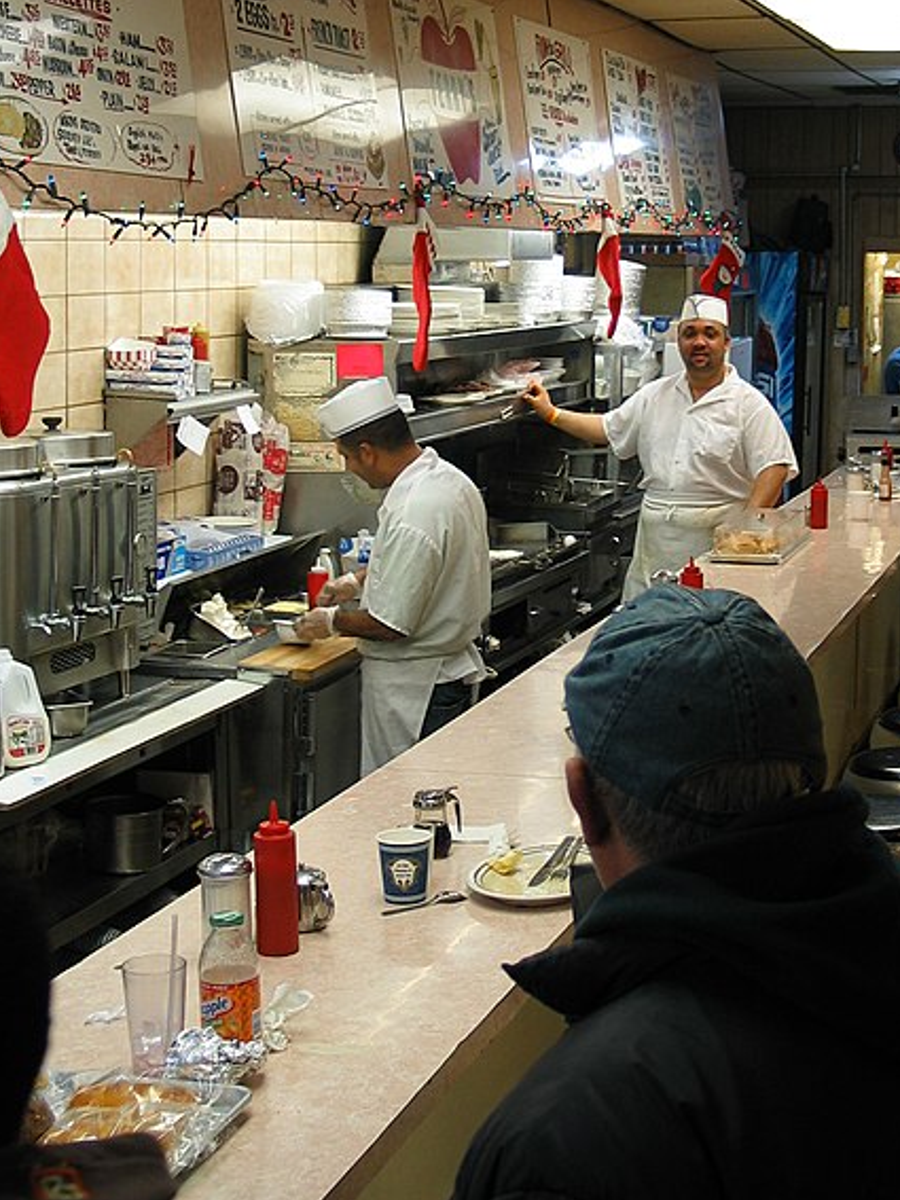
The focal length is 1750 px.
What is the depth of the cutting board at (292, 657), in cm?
528.3
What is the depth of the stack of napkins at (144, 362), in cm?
532.0
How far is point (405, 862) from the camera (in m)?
3.010
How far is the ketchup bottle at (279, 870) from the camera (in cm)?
280.1
